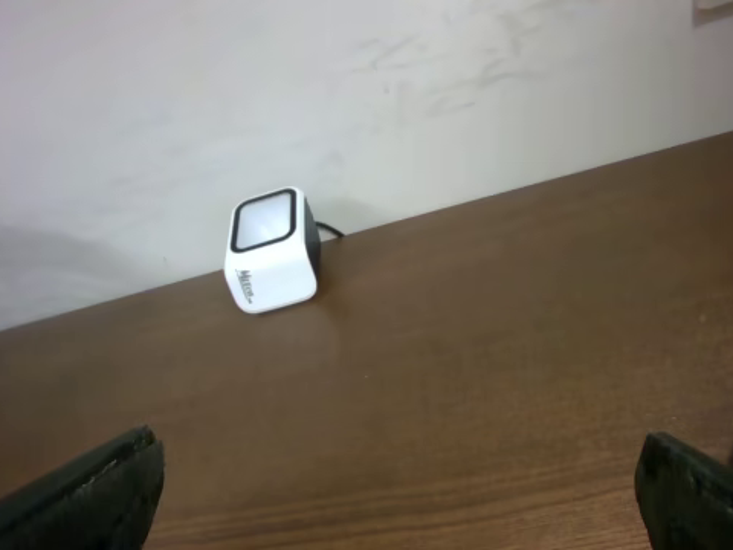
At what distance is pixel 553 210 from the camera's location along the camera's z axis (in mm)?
523

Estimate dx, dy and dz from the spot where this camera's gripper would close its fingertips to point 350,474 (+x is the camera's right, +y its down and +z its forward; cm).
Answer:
(-1.5, 9.1, 21.7)

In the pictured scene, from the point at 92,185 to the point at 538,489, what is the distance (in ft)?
2.012

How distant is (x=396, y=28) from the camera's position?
1.716 feet

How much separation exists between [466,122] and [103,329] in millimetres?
506

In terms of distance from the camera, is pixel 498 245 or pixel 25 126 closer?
pixel 498 245

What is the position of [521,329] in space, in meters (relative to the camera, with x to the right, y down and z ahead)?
(0.120, 0.042, 0.376)

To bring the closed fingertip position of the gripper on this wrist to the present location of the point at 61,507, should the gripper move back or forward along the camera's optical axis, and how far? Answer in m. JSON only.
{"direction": "back", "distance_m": 0.024}

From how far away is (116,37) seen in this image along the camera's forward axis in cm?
54.6

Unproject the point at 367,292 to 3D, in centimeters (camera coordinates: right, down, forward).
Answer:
(0.2, 1.8, 50.0)

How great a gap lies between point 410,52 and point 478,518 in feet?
1.516

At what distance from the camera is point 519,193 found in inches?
23.15

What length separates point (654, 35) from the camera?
1.663 feet

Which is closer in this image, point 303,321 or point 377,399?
point 377,399

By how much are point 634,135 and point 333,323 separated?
16.26 inches

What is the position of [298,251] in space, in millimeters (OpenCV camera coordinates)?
(-67, -24, 501)

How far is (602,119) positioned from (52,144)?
0.649 m

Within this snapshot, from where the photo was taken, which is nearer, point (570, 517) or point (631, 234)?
point (570, 517)

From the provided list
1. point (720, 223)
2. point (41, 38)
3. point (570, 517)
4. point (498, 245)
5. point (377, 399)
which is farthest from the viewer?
point (41, 38)

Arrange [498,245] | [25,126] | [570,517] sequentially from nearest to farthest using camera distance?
[570,517], [498,245], [25,126]

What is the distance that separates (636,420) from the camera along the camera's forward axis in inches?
10.83

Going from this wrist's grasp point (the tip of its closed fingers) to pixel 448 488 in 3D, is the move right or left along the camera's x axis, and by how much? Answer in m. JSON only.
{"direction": "right", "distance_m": 0.041}

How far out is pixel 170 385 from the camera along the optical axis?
0.469 m

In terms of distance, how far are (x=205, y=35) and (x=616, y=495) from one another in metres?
0.560

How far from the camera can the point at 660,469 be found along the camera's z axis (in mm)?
84

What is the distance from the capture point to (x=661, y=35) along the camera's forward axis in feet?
1.661

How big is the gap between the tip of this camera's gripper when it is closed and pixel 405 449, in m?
0.233
